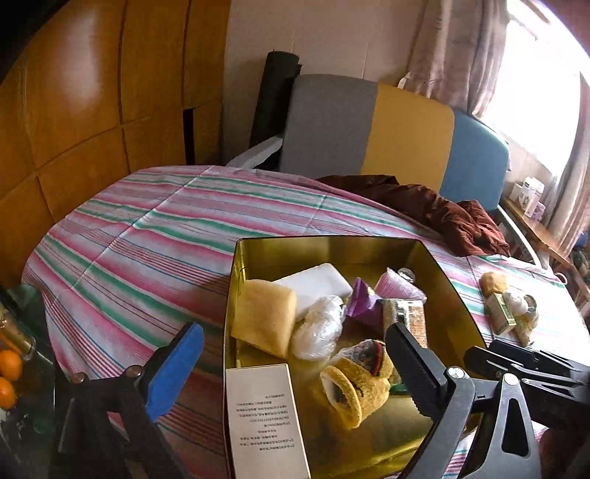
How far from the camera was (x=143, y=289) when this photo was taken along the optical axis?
0.879ft

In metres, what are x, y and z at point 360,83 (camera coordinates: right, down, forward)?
(0.297, -0.772, 0.746)

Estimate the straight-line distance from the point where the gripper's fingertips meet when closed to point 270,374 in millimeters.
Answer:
63

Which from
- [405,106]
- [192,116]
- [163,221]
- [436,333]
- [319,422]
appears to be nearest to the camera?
[319,422]

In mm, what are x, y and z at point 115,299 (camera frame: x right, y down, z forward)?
(-253, 59, 245)

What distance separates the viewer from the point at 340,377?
16.5cm

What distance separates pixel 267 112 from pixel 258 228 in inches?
34.35

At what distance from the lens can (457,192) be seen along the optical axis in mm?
821

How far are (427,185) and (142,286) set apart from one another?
106.8cm

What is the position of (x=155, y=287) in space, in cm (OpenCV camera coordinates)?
(-19.3, 4.1, 27.3)

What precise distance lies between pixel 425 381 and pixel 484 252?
51.9cm

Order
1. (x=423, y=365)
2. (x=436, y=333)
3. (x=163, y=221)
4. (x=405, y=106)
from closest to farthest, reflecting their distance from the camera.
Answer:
1. (x=423, y=365)
2. (x=436, y=333)
3. (x=163, y=221)
4. (x=405, y=106)

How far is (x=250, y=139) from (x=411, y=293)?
44.33 inches

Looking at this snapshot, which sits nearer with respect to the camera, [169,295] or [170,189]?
[169,295]

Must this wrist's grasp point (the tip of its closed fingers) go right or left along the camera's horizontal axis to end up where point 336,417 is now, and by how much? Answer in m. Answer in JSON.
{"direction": "right", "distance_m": 0.042}

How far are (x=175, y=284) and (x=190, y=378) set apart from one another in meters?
0.14

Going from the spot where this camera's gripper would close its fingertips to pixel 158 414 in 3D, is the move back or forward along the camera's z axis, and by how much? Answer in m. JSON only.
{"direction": "back", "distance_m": 0.074}

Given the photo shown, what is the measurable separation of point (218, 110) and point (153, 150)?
0.56 metres

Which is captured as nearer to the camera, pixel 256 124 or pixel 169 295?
pixel 169 295

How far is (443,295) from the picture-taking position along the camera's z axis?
10.29 inches

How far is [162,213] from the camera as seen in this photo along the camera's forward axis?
16.05 inches

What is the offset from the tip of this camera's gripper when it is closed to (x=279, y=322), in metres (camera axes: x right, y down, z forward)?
(-0.013, 0.026, 0.077)

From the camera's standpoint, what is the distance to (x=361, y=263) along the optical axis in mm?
338

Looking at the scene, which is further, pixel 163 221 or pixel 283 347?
pixel 163 221

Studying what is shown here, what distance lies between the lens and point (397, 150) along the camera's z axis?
2.710ft

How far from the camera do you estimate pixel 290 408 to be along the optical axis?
5.41 inches

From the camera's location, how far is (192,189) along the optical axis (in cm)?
48.7
